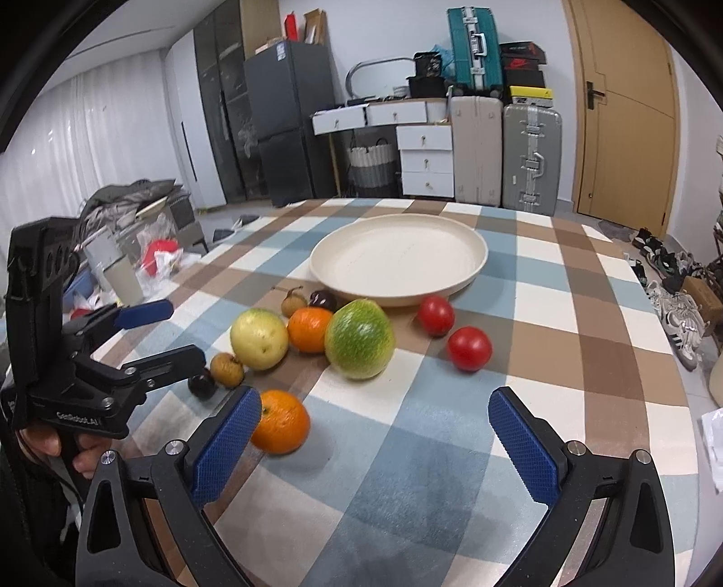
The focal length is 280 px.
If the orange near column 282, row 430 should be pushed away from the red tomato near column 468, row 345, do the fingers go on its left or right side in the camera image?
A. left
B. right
B
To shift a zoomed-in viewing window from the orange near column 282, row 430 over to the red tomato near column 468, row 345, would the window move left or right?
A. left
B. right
B
